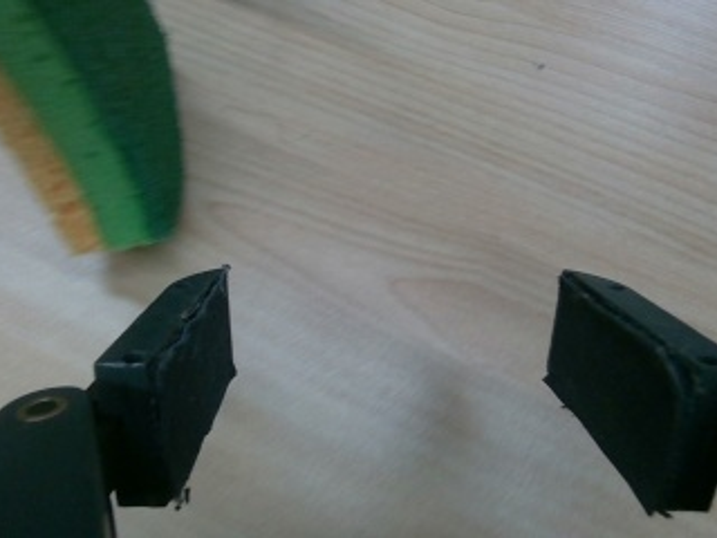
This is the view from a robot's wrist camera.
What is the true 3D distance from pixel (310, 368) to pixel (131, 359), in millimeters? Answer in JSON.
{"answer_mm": 71}

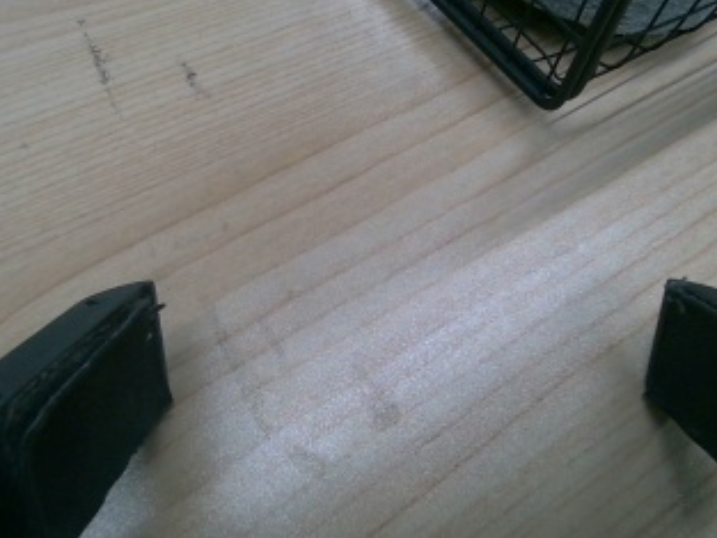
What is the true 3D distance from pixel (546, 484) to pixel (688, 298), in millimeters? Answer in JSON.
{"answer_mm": 40}

